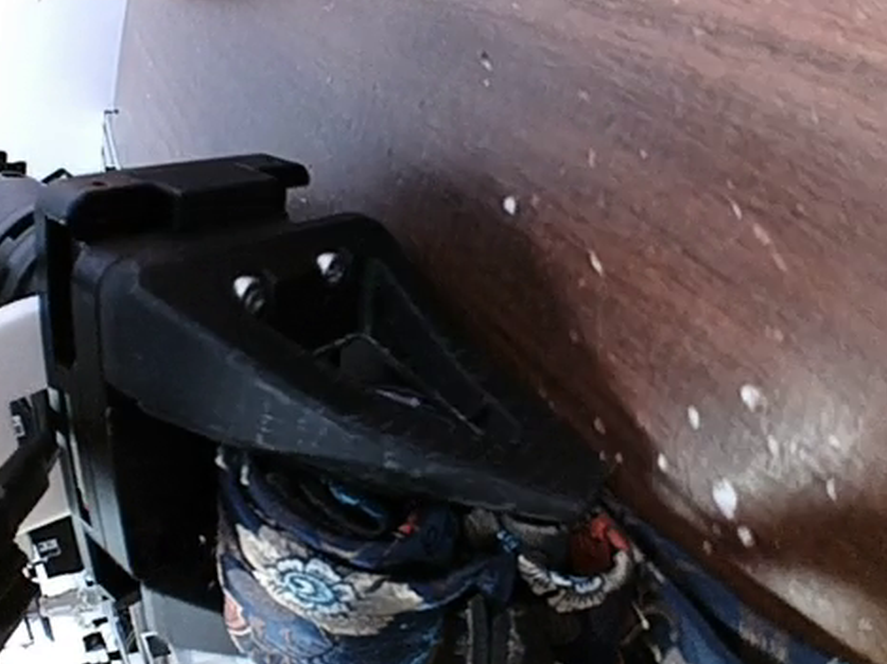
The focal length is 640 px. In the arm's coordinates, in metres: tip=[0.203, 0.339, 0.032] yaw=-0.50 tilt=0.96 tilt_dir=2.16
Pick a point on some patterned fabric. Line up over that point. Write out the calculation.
Patterned fabric: pixel (343, 581)
Going straight down, the gripper lands at: (490, 623)
Error right in the picture ≈ -0.006 m
Error up in the picture ≈ 0.011 m
Picture right, in the arm's axes = (cos(yaw), sin(yaw)) = (cos(-0.50), sin(-0.50)) = (0.878, -0.479)
Picture up, in the arm's axes = (-sin(yaw), cos(yaw)) = (0.479, 0.878)
Move = error right * picture right + error up * picture up = -0.006 * (0.878, -0.479) + 0.011 * (0.479, 0.878) = (0.000, 0.013) m
New position = tip + move = (0.203, 0.339) + (0.000, 0.013) = (0.203, 0.352) m
Distance to move = sqrt(0.000^2 + 0.013^2) = 0.013 m
Already lined up (within 0.02 m)? 0.013 < 0.02, so yes
